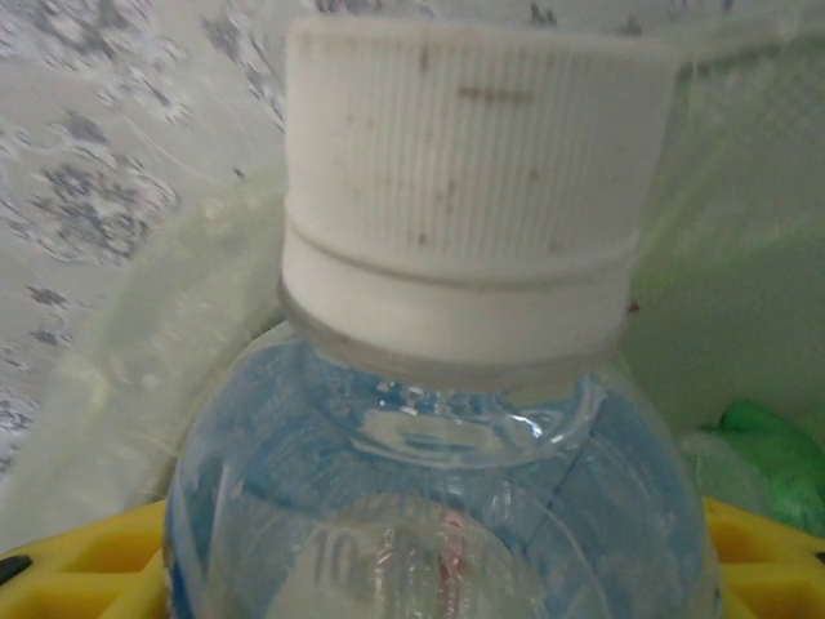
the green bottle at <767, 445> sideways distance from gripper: right 14.0 centimeters
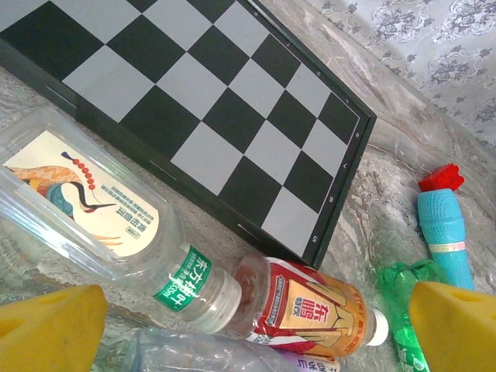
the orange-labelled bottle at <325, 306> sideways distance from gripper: right 4.9 centimeters
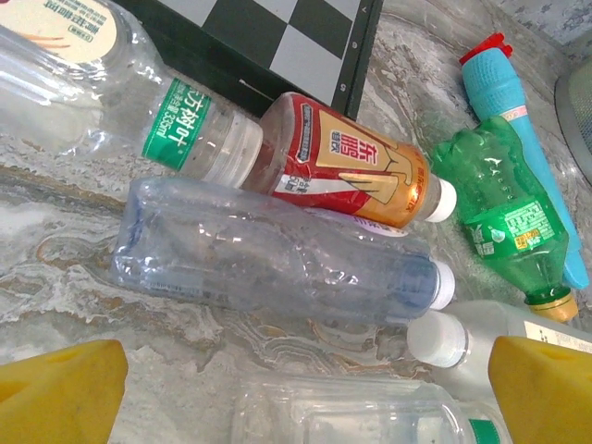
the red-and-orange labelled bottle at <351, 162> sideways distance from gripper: right 2.3 centimeters
